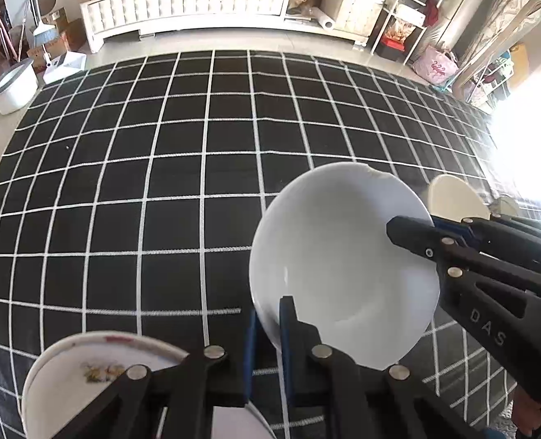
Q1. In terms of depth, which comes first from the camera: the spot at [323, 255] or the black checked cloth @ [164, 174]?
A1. The spot at [323, 255].

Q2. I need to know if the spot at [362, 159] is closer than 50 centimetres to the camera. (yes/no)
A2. Yes.

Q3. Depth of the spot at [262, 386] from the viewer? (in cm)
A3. ~15.1 centimetres.

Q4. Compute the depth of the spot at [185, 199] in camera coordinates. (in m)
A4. ~0.203 metres.

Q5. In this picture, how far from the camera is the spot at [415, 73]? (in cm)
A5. ~137.8 centimetres.

